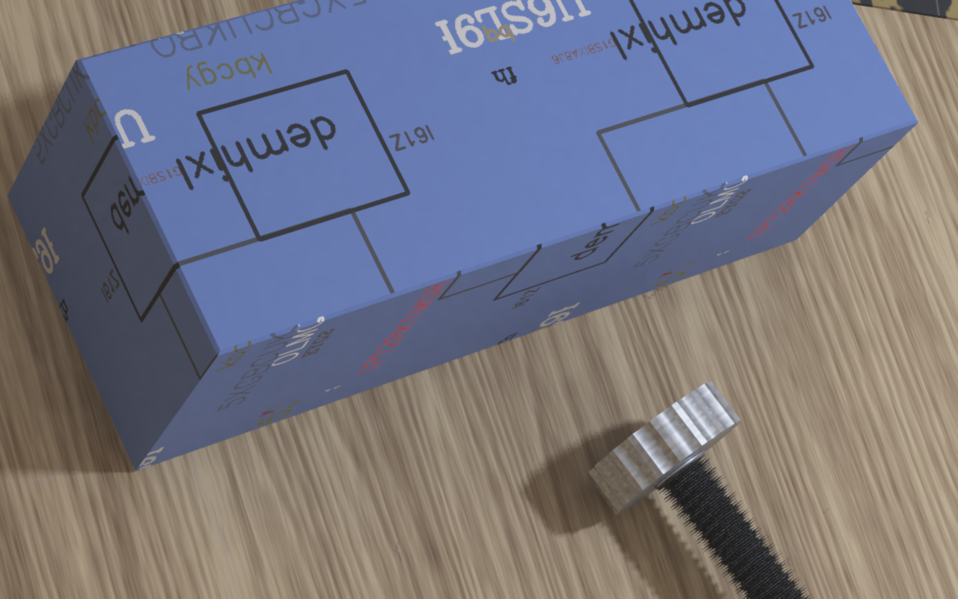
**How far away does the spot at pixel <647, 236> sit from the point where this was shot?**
70.7cm

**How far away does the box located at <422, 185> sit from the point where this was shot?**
66.5cm

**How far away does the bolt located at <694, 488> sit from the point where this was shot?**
71.0cm

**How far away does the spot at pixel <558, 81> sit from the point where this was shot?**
69.1cm

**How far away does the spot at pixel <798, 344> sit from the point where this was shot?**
77.1cm

